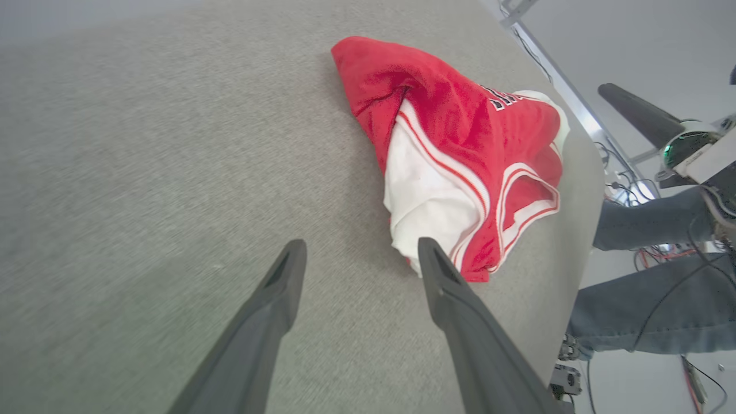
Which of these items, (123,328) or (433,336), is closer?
(123,328)

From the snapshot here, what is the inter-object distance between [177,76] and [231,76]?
0.118ft

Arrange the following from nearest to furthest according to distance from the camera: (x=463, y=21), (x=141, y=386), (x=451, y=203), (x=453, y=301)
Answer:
(x=453, y=301) < (x=141, y=386) < (x=451, y=203) < (x=463, y=21)

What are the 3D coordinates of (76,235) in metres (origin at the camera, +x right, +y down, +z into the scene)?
(-0.150, 0.018, 0.141)

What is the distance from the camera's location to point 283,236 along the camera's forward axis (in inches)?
7.28

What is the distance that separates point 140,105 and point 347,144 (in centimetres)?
14.3

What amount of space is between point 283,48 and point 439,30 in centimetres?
25.7

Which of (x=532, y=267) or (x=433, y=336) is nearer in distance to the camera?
(x=433, y=336)

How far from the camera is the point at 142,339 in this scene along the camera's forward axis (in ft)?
0.451

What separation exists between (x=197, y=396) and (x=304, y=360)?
0.427 feet

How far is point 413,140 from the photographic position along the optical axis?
203mm

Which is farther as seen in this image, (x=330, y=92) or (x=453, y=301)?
(x=330, y=92)

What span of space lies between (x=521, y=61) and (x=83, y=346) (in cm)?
65.2

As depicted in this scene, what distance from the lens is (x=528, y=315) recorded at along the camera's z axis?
0.279 meters

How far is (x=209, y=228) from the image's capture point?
16.8 centimetres

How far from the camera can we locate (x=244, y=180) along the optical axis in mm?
187

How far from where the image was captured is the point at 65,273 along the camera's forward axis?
13.3 centimetres

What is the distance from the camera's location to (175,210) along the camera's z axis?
16.4cm

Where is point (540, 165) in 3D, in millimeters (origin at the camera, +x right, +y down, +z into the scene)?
(209, -41, 332)

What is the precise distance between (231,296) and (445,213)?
0.139 metres

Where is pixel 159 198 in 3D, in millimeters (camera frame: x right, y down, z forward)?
(-120, -1, 163)

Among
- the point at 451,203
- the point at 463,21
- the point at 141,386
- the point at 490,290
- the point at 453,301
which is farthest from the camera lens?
the point at 463,21

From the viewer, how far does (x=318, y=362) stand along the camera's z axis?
171 mm
